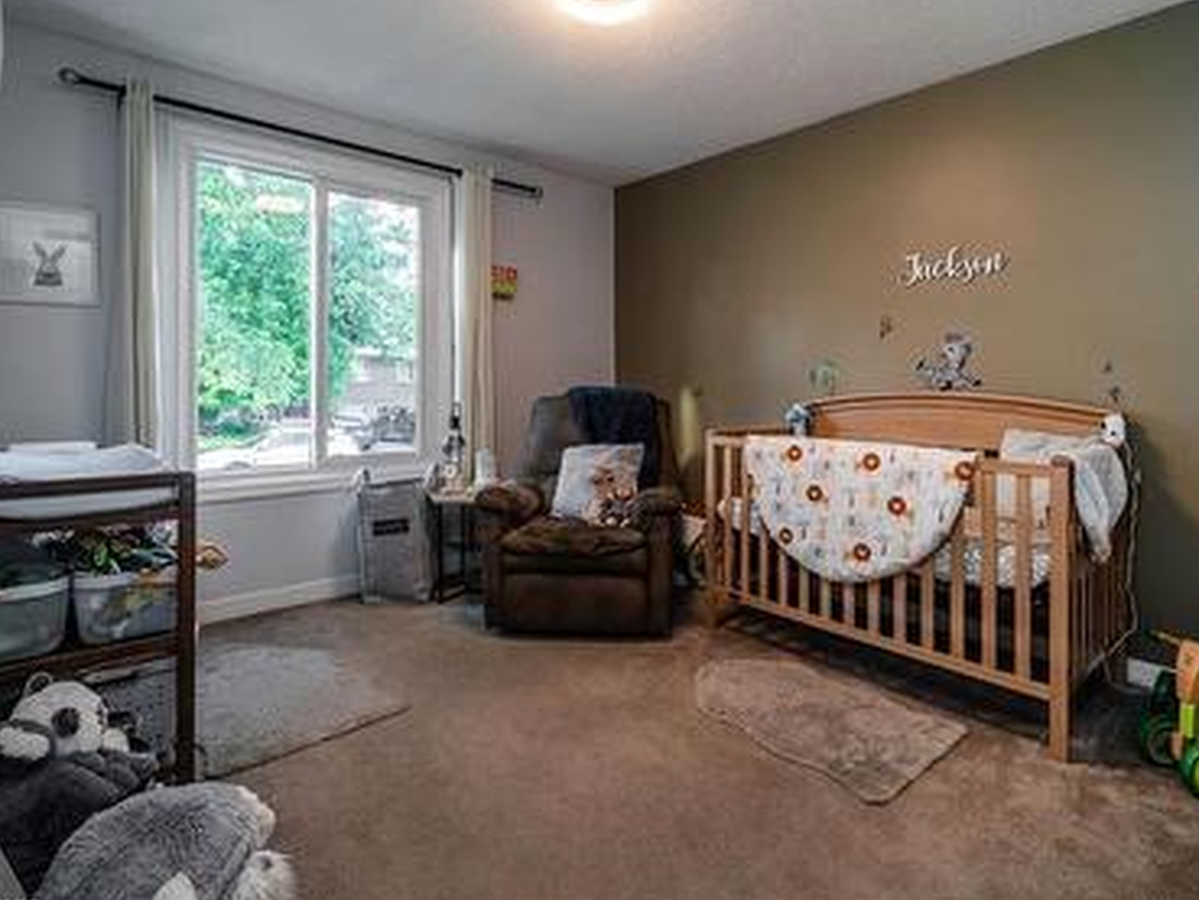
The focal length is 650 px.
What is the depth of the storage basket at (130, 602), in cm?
160.3
